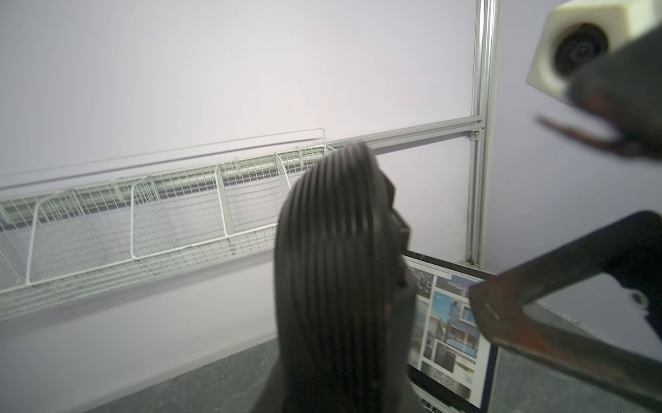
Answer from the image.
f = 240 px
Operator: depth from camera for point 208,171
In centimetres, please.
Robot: 46.7 cm
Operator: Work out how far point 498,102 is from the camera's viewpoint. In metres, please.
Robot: 0.628 m
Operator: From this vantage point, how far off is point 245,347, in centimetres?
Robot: 57.4 cm
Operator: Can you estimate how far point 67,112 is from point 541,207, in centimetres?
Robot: 96.3 cm
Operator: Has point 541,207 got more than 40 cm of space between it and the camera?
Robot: yes
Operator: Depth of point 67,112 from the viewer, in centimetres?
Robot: 39.0 cm
